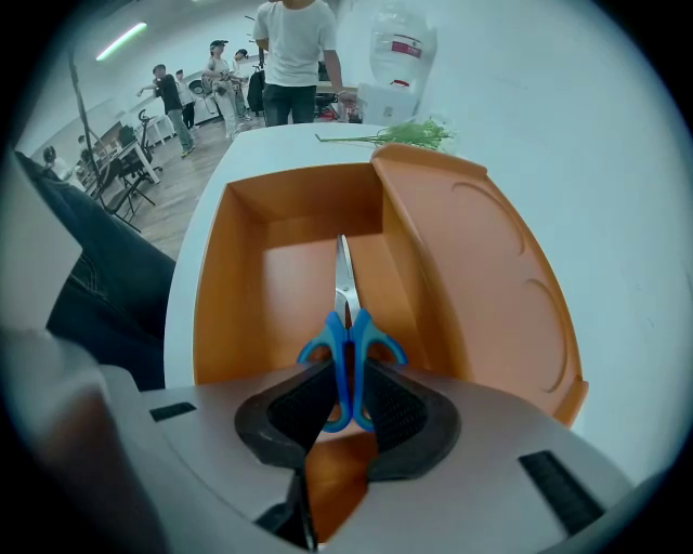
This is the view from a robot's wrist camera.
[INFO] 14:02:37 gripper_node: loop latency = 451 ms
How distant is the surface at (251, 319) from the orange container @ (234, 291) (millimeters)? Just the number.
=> 28
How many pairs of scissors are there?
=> One pair
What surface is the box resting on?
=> A white table
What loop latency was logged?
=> The logged loop latency was 451 ms.
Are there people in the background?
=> Yes, there are
